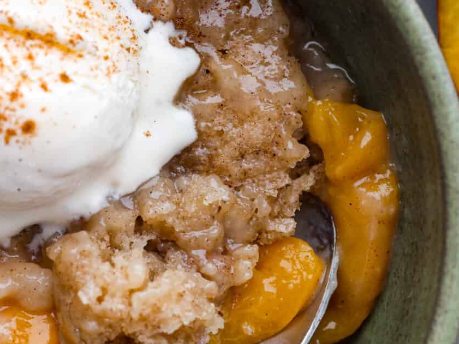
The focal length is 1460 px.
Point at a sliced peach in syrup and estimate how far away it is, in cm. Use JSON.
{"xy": [355, 209], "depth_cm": 33.8}
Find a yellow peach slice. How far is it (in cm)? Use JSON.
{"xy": [268, 296], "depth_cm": 33.1}
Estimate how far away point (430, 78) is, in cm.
30.6
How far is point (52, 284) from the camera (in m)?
0.326
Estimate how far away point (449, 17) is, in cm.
36.8
